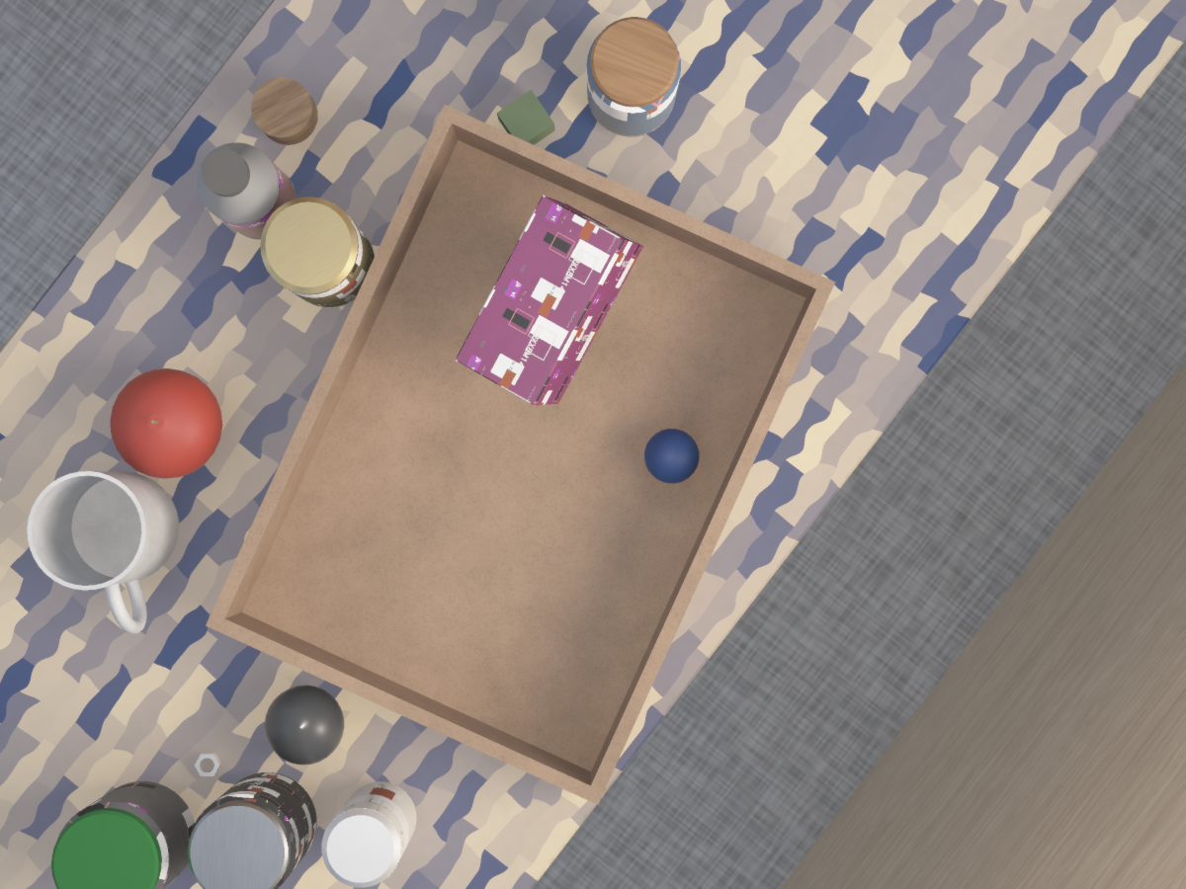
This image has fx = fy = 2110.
(1) Can you tell how far the point at (x=222, y=43) is from the camera (feet)? A rough figure will do. Use a full sentence.
Solution: Looking through the camera, the point at (x=222, y=43) is about 8 ft away.
(2) Find the depth of the nut near (x=201, y=767). Answer in feet. A rough figure will do. Use a full sentence.
Solution: The z-distance from the camera to the nut near (x=201, y=767) is 5 ft.
(3) Can you tell if the can near (x=316, y=252) is more than 8.5 ft away from the camera? Answer yes or no.
Solution: No.
